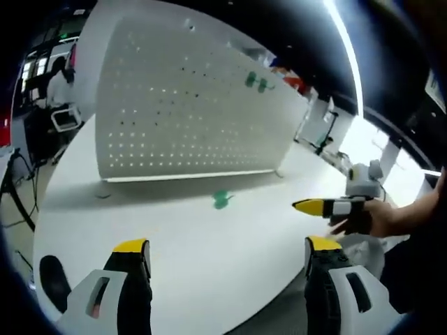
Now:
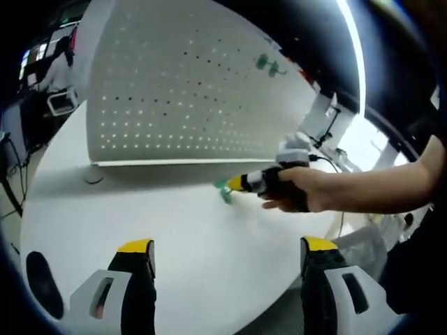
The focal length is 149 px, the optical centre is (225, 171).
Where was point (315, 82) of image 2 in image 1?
[312, 88]
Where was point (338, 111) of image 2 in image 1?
[336, 114]
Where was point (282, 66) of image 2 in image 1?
[270, 82]
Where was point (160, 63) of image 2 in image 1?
[159, 89]
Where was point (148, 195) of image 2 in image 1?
[155, 207]
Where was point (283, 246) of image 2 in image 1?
[281, 250]
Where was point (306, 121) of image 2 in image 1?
[306, 128]
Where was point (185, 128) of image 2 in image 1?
[184, 146]
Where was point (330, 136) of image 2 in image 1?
[331, 140]
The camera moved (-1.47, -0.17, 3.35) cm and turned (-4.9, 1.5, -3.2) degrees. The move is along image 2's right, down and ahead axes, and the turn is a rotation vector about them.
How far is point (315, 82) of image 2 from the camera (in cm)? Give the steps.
Same point in image 1: (312, 88)
Lens distortion: too large to triangulate
Depth ≈ 366.1 cm
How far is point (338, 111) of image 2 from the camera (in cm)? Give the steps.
Same point in image 1: (336, 114)
Lens distortion: too large to triangulate
Depth ≈ 165.2 cm
